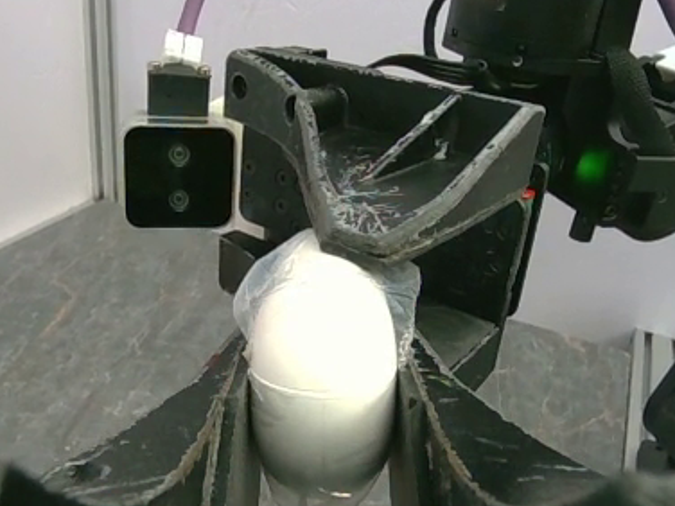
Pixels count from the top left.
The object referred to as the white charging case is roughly 4.1 centimetres long.
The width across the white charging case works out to 2.6 centimetres.
